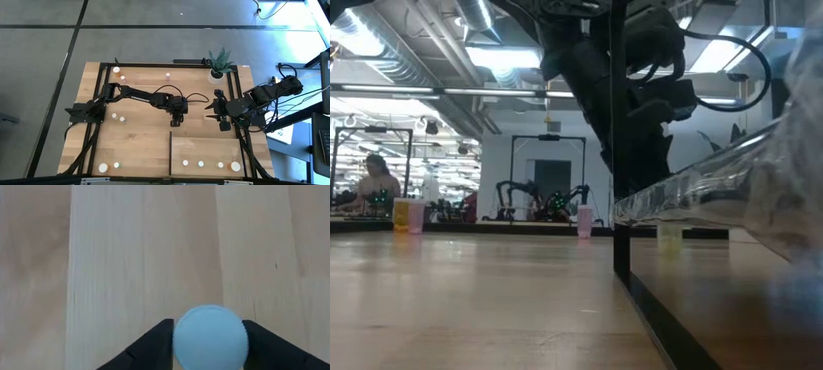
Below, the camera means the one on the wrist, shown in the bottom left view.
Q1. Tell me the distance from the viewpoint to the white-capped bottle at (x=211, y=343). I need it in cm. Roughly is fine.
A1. 9

